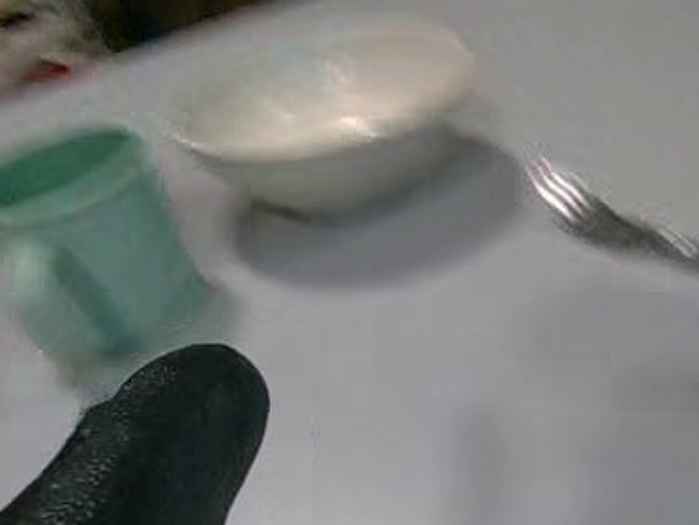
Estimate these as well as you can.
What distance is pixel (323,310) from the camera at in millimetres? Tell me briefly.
The camera's distance to pixel (323,310) comes out to 343 millimetres.
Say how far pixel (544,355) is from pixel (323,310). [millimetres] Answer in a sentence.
The real-world distance between pixel (544,355) and pixel (323,310) is approximately 104 millimetres.
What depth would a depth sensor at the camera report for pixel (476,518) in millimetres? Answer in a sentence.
In this image, the depth of pixel (476,518) is roughly 236 millimetres.
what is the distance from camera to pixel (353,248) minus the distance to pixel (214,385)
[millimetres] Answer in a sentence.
The additional distance from the camera to pixel (353,248), beyond pixel (214,385), is 291 millimetres.
